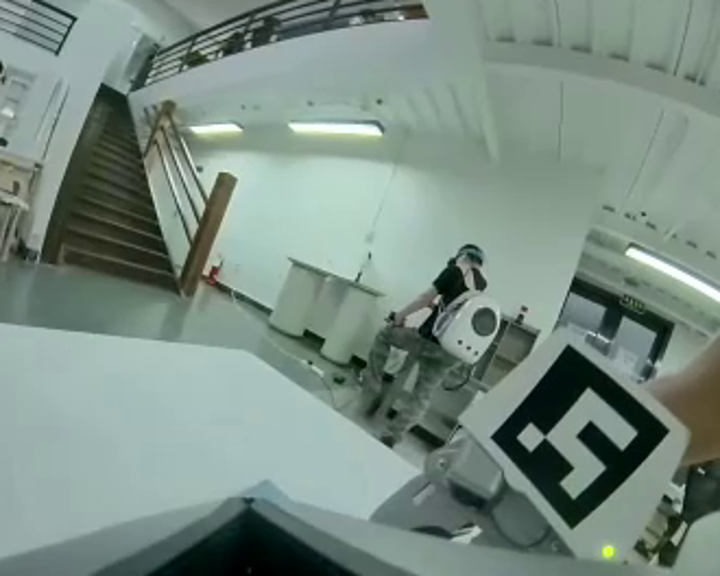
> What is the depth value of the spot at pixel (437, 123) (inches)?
125.3
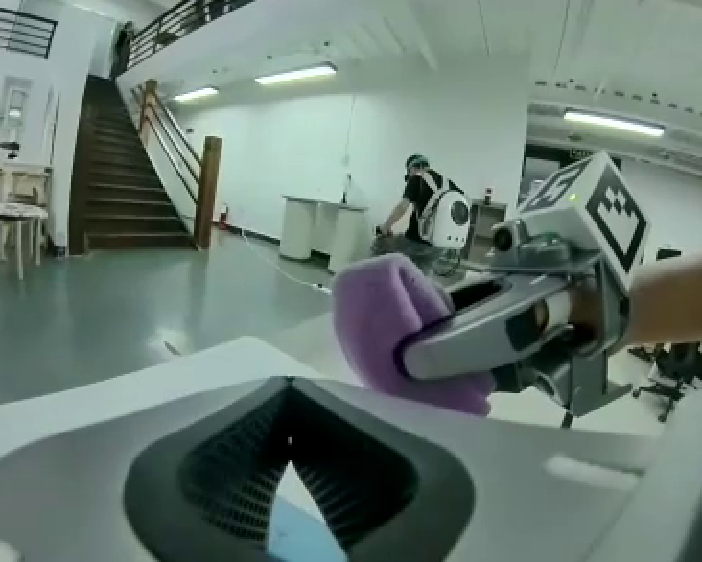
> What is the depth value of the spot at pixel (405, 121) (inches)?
108.3
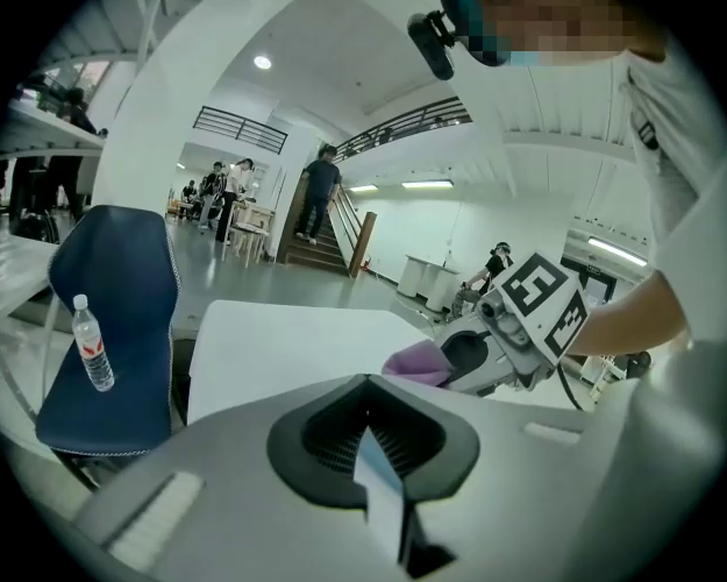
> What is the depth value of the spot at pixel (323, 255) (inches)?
121.0
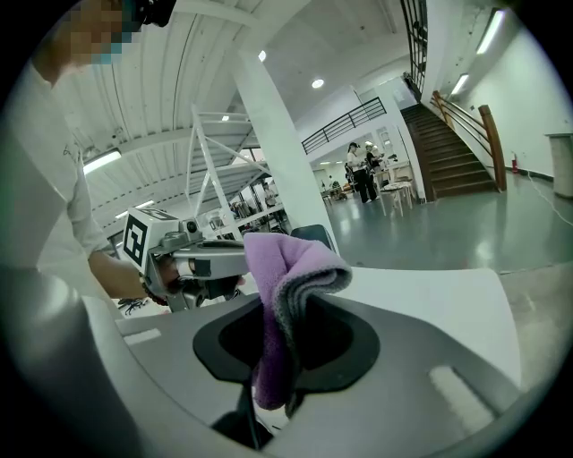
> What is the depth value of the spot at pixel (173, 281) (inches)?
5.6
